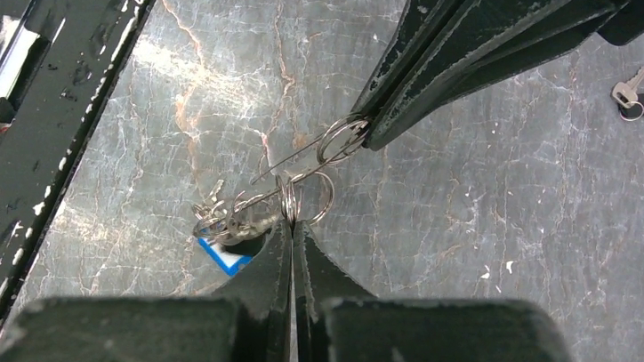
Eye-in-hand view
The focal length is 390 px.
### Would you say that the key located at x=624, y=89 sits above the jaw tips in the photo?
yes

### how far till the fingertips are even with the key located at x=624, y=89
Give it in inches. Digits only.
9

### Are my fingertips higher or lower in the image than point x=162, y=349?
higher

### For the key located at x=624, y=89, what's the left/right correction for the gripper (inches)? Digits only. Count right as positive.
+12

